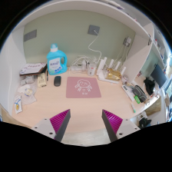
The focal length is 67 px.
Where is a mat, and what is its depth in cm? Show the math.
Position in the image: (83, 87)
Opposite edges: (66, 87), (98, 87)
Span in the image = 98 - 66 = 32 px
True span ~ 25.9 cm
Distance = focal length * true span / span in the image = 67 * 25.9 / 32 = 54.2 cm
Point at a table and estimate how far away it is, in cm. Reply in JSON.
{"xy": [46, 107], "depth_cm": 36.1}
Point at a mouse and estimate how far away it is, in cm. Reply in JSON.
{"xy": [57, 81], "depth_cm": 48.7}
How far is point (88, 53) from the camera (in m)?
0.588
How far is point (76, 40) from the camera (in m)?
0.471
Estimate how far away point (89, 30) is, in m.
0.403
